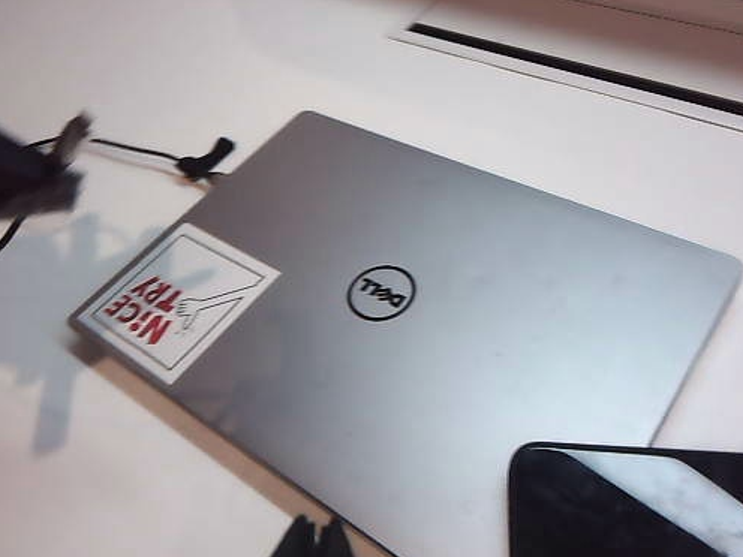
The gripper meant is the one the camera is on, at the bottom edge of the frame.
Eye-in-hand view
Q1. What's the approach distance from the fingertips to the silver Dell laptop at (x=381, y=313)?
A1. 25.4 cm.

Q2. How far are the pincers' tips from the black phone at (x=640, y=545)?
A2. 22.4 cm.

